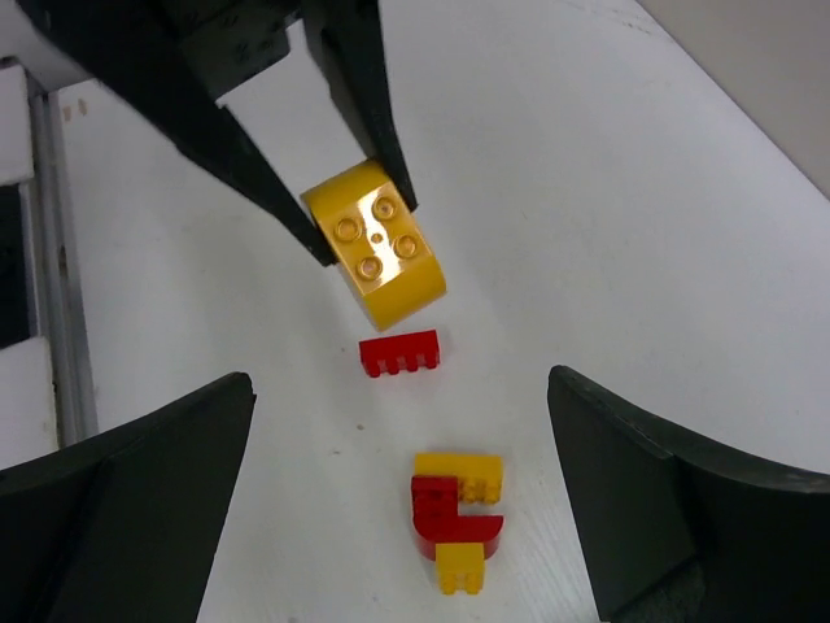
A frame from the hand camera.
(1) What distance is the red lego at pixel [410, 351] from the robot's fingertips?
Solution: The gap is 26.3 cm.
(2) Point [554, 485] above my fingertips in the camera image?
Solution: No.
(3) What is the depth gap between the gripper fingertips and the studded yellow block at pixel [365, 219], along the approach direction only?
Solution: 6.8 cm from the fingertips.
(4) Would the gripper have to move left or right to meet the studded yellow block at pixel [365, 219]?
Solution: Left, I think.
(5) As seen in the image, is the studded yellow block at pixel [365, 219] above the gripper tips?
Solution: Yes.
